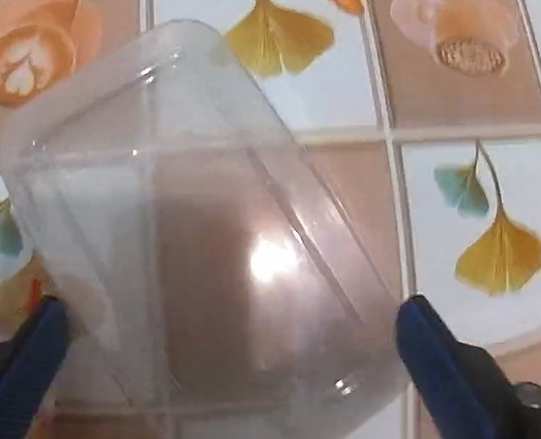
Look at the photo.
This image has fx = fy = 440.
### Range to the tile-patterned table located at (458, 106)? A rough figure will do.
18 centimeters

### For the log: distance between point (457, 218) and the tile-patterned table located at (458, 106)? A rough figure will do.
5 centimeters

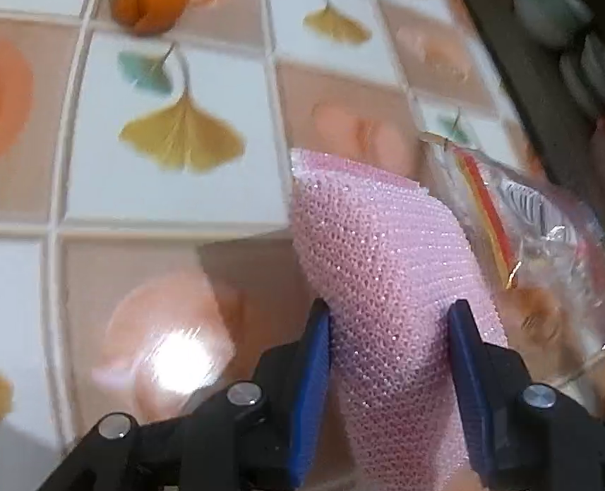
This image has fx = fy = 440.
### Range to point (140, 252)? A rough figure will do.
14 centimeters

### For the log: distance between point (230, 30) and point (140, 252)? A rough figure will do.
13 centimeters

